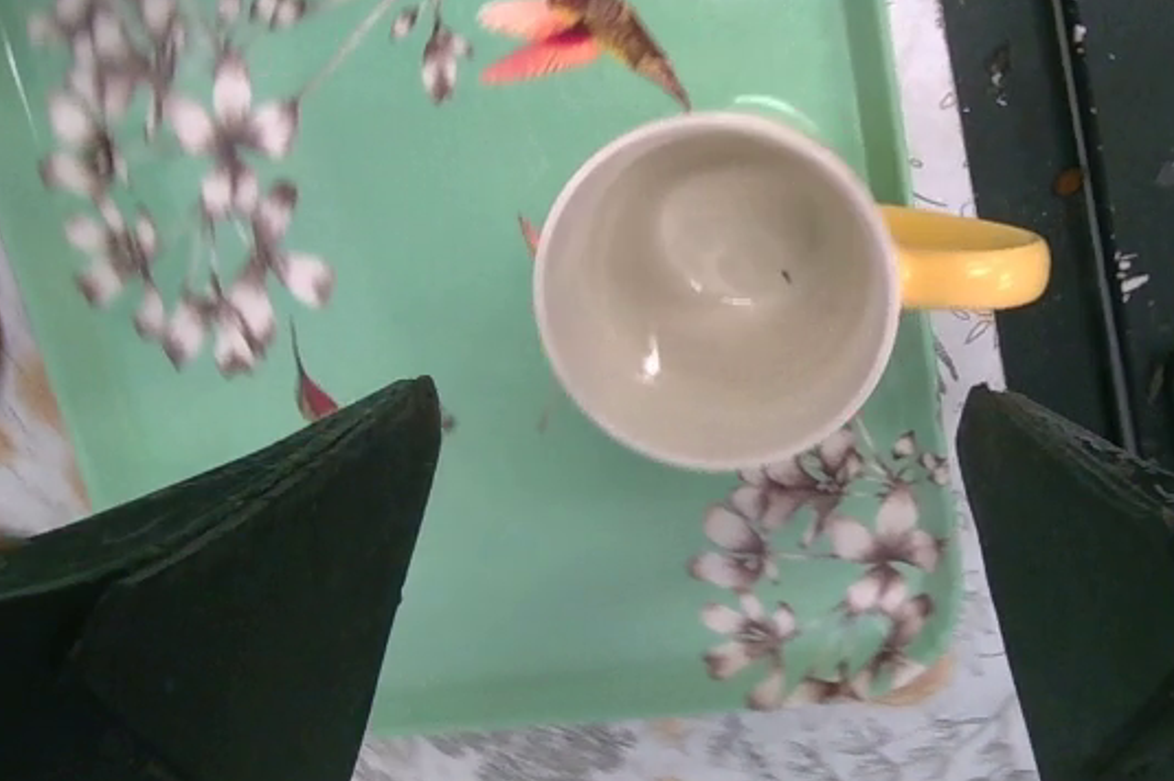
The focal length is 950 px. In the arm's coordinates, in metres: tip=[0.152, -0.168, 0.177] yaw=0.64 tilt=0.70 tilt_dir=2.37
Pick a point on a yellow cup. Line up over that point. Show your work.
Yellow cup: pixel (729, 270)
Where the gripper would land: (768, 265)
Error right in the image ≈ -0.013 m
Error up in the image ≈ -0.002 m
Image right, in the arm's axes = (cos(yaw), sin(yaw)) = (cos(0.64), sin(0.64)) = (0.802, 0.597)
Image up, in the arm's axes = (-sin(yaw), cos(yaw)) = (-0.597, 0.802)
Move = error right · image right + error up · image up = -0.013 · (0.802, 0.597) + (-0.002) · (-0.597, 0.802) = (-0.009, -0.009) m
New position = tip + move = (0.152, -0.168) + (-0.009, -0.009) = (0.143, -0.177) m
Length of the move = √((-0.009)² + (-0.009)²) = 0.013 m
Lined up before moving (within 0.02 m)? 0.013 < 0.02, so yes
